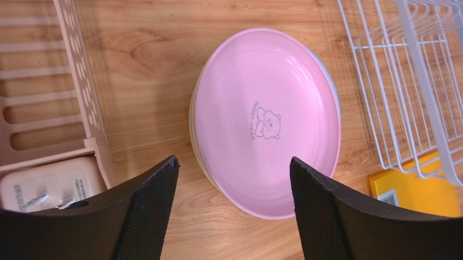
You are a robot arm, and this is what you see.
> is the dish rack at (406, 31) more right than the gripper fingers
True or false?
true
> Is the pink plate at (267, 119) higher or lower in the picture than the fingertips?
The pink plate at (267, 119) is higher in the picture.
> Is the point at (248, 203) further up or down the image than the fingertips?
The point at (248, 203) is further down in the image.
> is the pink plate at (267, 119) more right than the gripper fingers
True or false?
true
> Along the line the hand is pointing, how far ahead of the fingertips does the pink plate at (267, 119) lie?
Approx. 10.3 centimeters.
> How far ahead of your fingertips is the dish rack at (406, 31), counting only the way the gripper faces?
Something like 19.5 centimeters.
